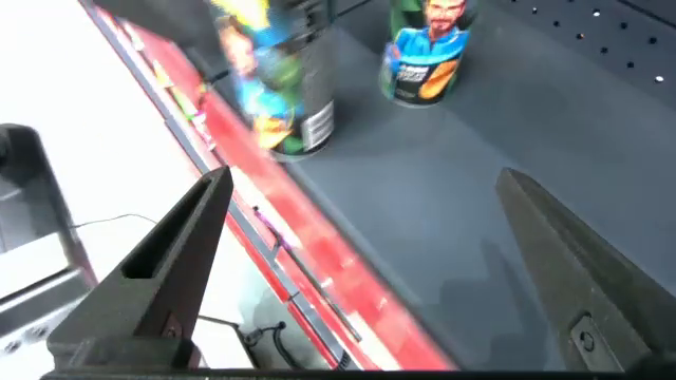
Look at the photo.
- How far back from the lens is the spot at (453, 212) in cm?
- 24.5 cm
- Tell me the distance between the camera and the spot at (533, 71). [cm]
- 31.7 cm
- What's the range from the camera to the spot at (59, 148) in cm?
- 140.0 cm
